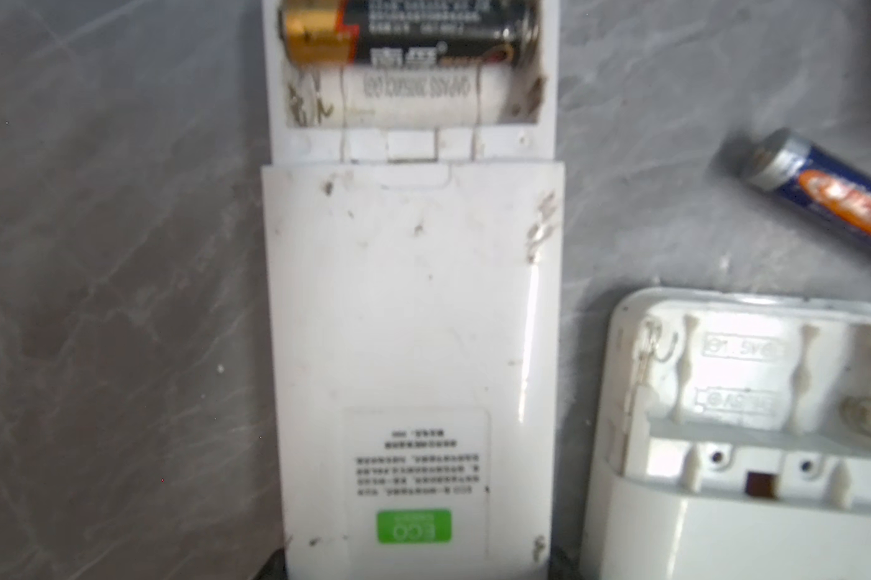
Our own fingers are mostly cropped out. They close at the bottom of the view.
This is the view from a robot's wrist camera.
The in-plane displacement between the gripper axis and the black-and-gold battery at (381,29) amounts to 6 mm to the left and 100 mm up.
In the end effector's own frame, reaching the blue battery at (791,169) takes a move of 69 mm to the right, 79 mm up and 19 mm forward.
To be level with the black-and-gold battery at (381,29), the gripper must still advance 28 mm.
